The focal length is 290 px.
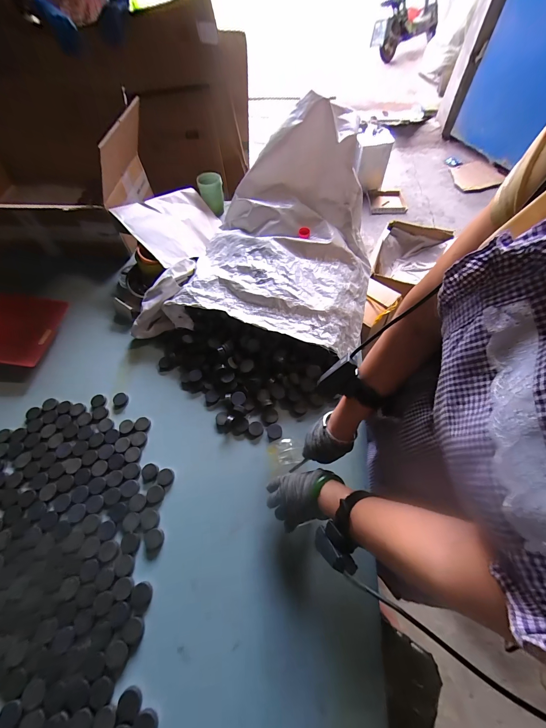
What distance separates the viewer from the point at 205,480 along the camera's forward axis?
60.2 cm

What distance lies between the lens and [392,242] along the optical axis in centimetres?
176.1

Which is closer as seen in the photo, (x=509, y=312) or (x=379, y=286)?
(x=509, y=312)

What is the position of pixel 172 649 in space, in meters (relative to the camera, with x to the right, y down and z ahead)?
(-0.164, 0.468, 0.473)

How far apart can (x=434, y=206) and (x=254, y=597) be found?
256.9 centimetres

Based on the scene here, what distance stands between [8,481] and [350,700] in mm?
741

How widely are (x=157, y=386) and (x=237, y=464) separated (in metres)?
0.290

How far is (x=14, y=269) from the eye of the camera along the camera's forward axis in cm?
103.5

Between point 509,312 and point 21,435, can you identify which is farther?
point 21,435

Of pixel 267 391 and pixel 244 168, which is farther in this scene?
pixel 244 168

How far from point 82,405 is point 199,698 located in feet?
1.940

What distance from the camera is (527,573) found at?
17.3 cm

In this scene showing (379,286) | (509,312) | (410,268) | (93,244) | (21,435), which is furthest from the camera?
(410,268)

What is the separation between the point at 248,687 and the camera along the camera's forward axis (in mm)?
445

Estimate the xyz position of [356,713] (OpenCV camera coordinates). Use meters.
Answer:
(0.123, 0.515, 0.426)

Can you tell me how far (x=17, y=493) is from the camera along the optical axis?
0.596m

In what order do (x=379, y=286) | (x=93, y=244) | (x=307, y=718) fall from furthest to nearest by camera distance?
(x=379, y=286) > (x=93, y=244) > (x=307, y=718)

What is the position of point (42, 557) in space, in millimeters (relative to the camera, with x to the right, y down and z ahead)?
(-427, 358, 534)

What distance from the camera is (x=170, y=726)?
0.426 metres

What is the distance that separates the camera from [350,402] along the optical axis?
16.76 inches

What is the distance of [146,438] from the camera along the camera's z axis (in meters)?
0.649

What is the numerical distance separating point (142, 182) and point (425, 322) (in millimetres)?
1045

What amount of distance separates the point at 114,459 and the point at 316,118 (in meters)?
0.973
